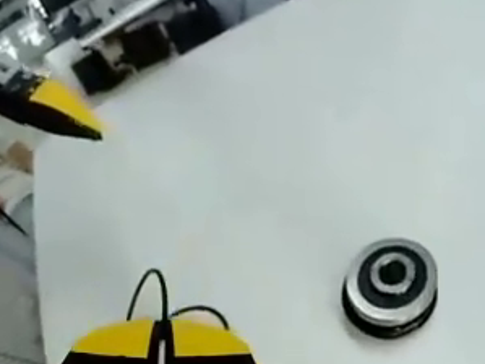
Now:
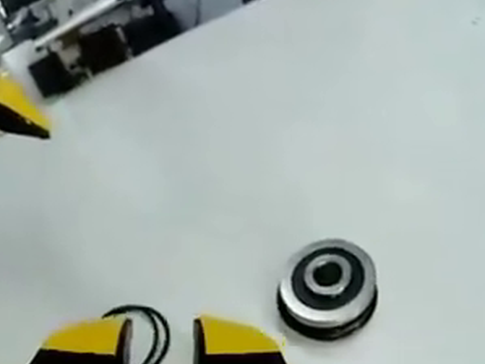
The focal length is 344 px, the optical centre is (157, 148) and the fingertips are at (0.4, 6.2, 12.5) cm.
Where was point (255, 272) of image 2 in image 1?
[317, 270]
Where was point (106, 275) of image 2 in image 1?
[168, 273]
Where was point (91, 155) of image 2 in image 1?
[144, 152]
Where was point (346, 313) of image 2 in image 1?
[408, 312]
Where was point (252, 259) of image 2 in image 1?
[315, 257]
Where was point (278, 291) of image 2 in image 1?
[343, 289]
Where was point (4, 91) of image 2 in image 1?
[52, 94]
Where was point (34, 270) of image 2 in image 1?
[93, 269]
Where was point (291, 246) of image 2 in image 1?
[354, 244]
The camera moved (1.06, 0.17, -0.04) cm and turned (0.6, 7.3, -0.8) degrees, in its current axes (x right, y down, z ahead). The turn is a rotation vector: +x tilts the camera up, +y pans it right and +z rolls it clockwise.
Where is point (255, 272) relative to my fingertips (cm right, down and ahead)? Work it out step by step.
Match in image 1: (317, 270)
Lens distortion: too large to triangulate
Estimated depth: about 15.9 cm
Right of the camera: about 4.9 cm
Down from the camera: about 6.2 cm
Offset = (right, down, depth) - fingertips = (4.9, 6.2, 15.9) - (0.4, 6.2, 12.5) = (4.5, 0.0, 3.4) cm
Between the fingers? no
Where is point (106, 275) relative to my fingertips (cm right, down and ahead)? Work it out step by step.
Match in image 1: (168, 273)
Lens distortion: too large to triangulate
Estimated depth: about 19.5 cm
Right of the camera: about -3.1 cm
Down from the camera: about 7.6 cm
Offset = (right, down, depth) - fingertips = (-3.1, 7.6, 19.5) - (0.4, 6.2, 12.5) = (-3.5, 1.4, 7.0) cm
Between the fingers? no
